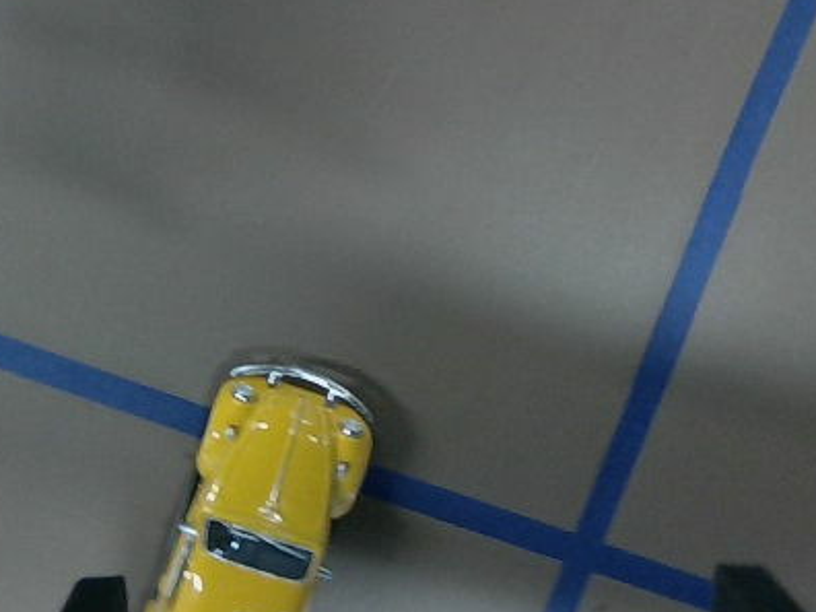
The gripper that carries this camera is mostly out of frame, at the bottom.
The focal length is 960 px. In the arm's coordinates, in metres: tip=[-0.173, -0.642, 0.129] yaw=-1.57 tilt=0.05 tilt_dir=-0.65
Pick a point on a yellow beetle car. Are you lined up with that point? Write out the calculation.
Yellow beetle car: at (287, 437)
Going straight down, the gripper lands at: (368, 420)
Error right in the picture ≈ -0.024 m
Error up in the picture ≈ -0.001 m
Picture right, in the arm's axes = (cos(yaw), sin(yaw)) = (cos(-1.57), sin(-1.57)) = (0.001, -1.000)
Picture up, in the arm's axes = (-sin(yaw), cos(yaw)) = (1.000, 0.001)
Move = error right × picture right + error up × picture up = -0.024 × (0.001, -1.000) + (-0.001) × (1.000, 0.001) = (-0.001, 0.024) m
Goal = tip + move = (-0.173, -0.642) + (-0.001, 0.024) = (-0.174, -0.618) m
Length of the move = √((-0.001)² + 0.024²) = 0.024 m
Lined up (within 0.02 m)? 0.024 ≥ 0.02, so no
